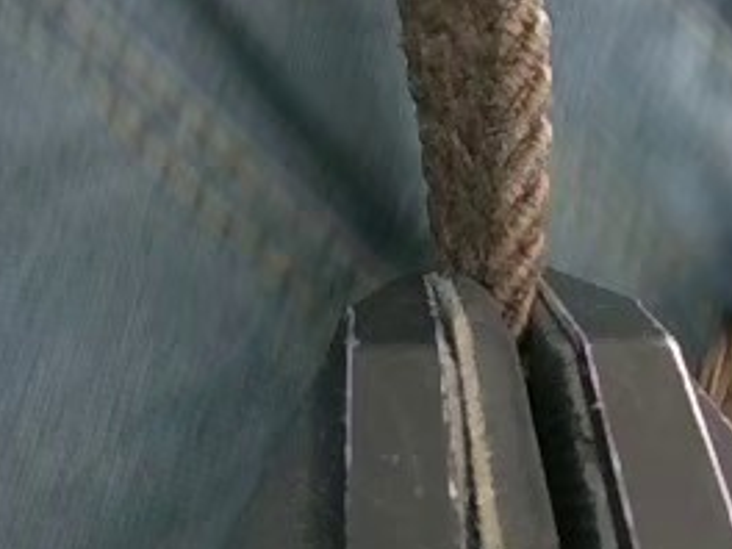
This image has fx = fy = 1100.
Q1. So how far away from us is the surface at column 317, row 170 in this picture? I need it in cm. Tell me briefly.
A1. About 13.3cm from the camera.

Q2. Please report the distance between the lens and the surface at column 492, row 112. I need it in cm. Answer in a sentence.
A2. That's 8.2cm.

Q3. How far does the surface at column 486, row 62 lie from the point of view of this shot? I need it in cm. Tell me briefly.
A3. Close to 8.4cm.

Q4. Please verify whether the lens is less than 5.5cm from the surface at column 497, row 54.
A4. no

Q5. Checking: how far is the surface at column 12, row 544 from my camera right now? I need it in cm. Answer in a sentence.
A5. I'd estimate 10.3cm.

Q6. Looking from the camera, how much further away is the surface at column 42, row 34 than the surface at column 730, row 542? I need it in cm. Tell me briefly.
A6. Looks like 7.1cm.

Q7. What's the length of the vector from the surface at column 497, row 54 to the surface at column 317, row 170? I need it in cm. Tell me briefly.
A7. 5.3cm

